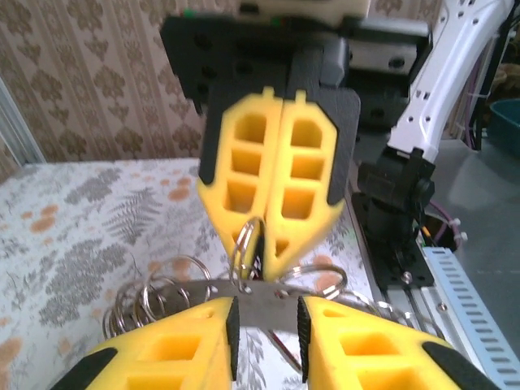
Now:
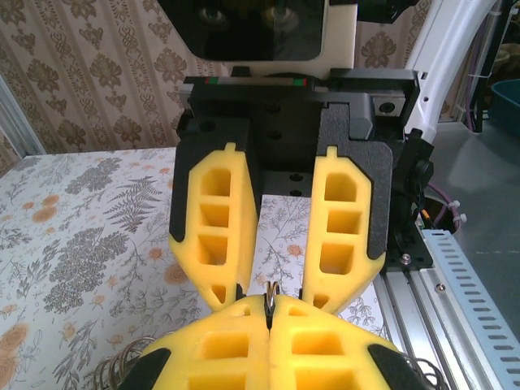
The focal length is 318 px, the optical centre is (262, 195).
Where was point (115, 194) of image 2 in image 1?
[115, 205]
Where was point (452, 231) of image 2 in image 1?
[453, 250]
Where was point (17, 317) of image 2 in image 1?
[11, 330]
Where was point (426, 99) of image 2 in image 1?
[428, 119]
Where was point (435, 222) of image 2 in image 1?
[435, 239]
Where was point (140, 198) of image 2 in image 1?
[139, 210]
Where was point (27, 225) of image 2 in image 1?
[24, 235]
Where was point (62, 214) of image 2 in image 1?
[60, 224]
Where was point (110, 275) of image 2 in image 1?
[108, 288]
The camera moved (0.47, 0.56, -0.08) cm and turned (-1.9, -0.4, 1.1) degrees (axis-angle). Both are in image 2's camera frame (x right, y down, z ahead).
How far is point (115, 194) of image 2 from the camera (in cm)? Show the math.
Same point in image 1: (115, 205)
Lens distortion: small
Without the rotation = (115, 205) rotated by (1.9, 0.4, -1.1) degrees = (118, 197)
Parallax in x = 118 - 115 = 3 px, too small to triangulate
Estimated depth ≈ 58.3 cm
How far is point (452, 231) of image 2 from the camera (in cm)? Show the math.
Same point in image 1: (453, 250)
Lens distortion: small
Without the rotation = (453, 250) rotated by (1.9, 0.4, -1.1) degrees = (456, 236)
Parallax in y = 236 - 231 = 5 px, too small to triangulate
Estimated depth ≈ 45.5 cm
